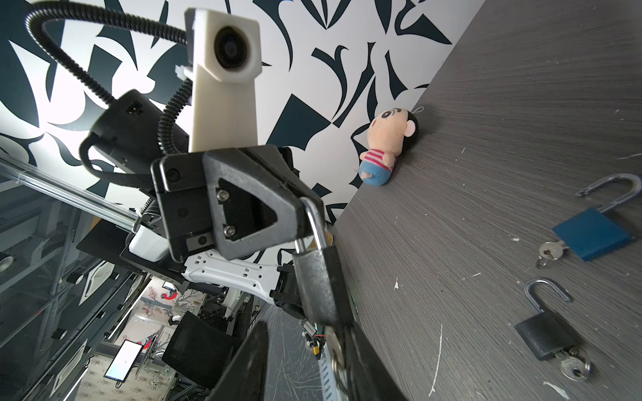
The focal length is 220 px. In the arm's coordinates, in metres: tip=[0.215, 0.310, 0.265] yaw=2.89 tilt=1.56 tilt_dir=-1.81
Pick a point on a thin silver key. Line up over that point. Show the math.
Thin silver key: at (551, 249)
Spot straight below the gripper: (304, 331)
Error right in the image ≈ 0.095 m
Error up in the image ≈ 0.118 m
Image right, in the arm's axes = (cos(yaw), sin(yaw)) = (cos(2.89), sin(2.89)) = (-0.969, 0.249)
Image up, in the arm's axes = (-sin(yaw), cos(yaw)) = (-0.249, -0.969)
Move = error right × image right + error up × image up = 0.095 × (-0.969, 0.249) + 0.118 × (-0.249, -0.969) = (-0.121, -0.091) m
New position = tip + move = (0.215, 0.310) + (-0.121, -0.091) = (0.094, 0.219) m
Length of the move = √((-0.121)² + (-0.091)²) = 0.151 m
Lined up already (within 0.02 m)? 0.151 ≥ 0.02, so no
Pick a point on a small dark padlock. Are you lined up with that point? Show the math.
Small dark padlock: at (547, 337)
Spot straight below the gripper: (304, 331)
Error right in the image ≈ 0.035 m
Error up in the image ≈ 0.064 m, after correcting for the viewing angle (in raw pixels, the point is below the landing spot)
Image right, in the arm's axes = (cos(yaw), sin(yaw)) = (cos(2.89), sin(2.89)) = (-0.969, 0.249)
Image up, in the arm's axes = (-sin(yaw), cos(yaw)) = (-0.249, -0.969)
Move = error right × image right + error up × image up = 0.035 × (-0.969, 0.249) + 0.064 × (-0.249, -0.969) = (-0.050, -0.053) m
New position = tip + move = (0.215, 0.310) + (-0.050, -0.053) = (0.165, 0.257) m
Length of the move = √((-0.050)² + (-0.053)²) = 0.073 m
Lined up (within 0.02 m)? 0.073 ≥ 0.02, so no
